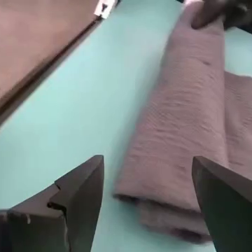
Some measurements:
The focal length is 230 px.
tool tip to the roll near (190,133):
9.6 cm.
